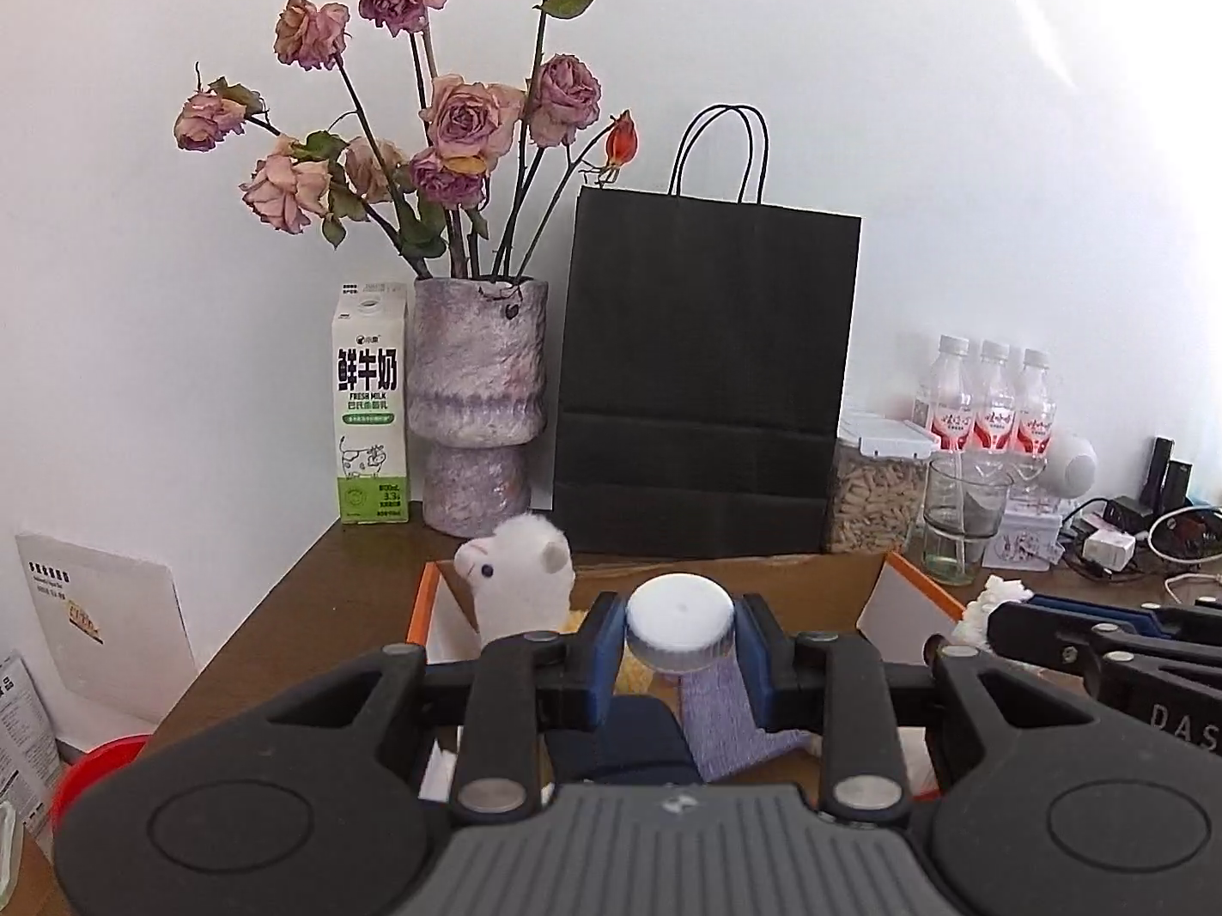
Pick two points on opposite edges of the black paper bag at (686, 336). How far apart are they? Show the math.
Actual size ≈ 24.6 cm
Opposite edges: (566, 324), (845, 352)
Size in the image = √((845 − 566)² + (352 − 324)²) = 280 px
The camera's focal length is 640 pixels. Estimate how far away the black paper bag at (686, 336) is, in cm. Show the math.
Depth = focal length × actual size / size in the image = 640 × 24.6 / 280 = 56.2 cm
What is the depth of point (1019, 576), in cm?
59.3
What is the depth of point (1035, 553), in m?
0.606
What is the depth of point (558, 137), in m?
0.443
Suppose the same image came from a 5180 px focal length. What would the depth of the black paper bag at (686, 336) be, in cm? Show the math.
Depth = focal length × actual size / size in the image = 5180 × 24.6 / 280 = 455.1 cm
